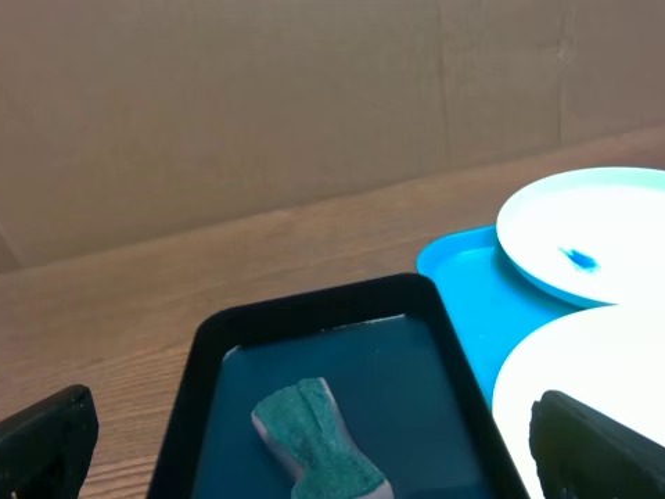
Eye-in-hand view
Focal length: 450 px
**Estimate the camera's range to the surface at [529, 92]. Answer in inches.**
22.7 in

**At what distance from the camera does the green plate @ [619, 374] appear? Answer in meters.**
0.275 m

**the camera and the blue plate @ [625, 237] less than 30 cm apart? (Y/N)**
N

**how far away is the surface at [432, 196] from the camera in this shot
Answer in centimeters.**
55.2 cm

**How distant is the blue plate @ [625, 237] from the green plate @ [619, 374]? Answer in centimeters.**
15.7 cm

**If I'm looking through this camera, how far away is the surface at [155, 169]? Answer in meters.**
0.602 m

